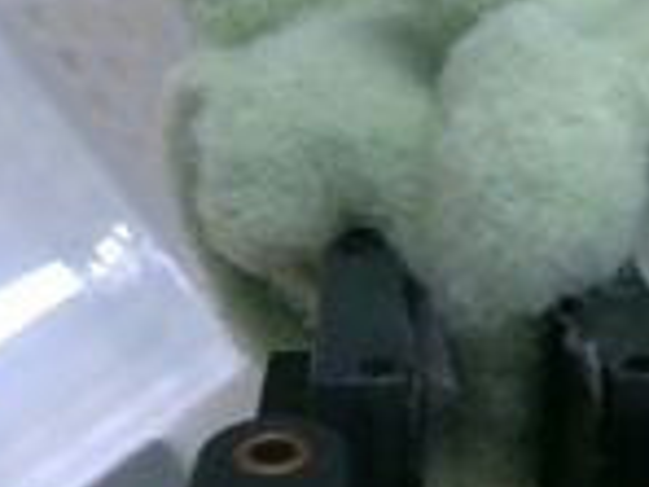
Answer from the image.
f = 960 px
Q1. What's the distance between the green plush @ x=515, y=103 and the spot at pixel x=291, y=116?
A1. about 0.023 meters

Q2. Please verify whether the lens is less than 0.05 meters from the green plush @ x=515, y=103. Return a boolean.
A2. false

Q3. Estimate how far the spot at pixel x=598, y=471 lies from the spot at pixel x=67, y=467 in the physical scene.
A3. about 0.171 meters

Q4. how far the spot at pixel x=54, y=168 from the spot at pixel x=532, y=85
A4. about 0.191 meters

Q5. From the camera's point of view, is the spot at pixel x=291, y=116 more than 0.04 meters away? Return a boolean.
A5. true

Q6. Could you estimate how far the spot at pixel x=598, y=471 is from the camera?
A6. about 0.074 meters

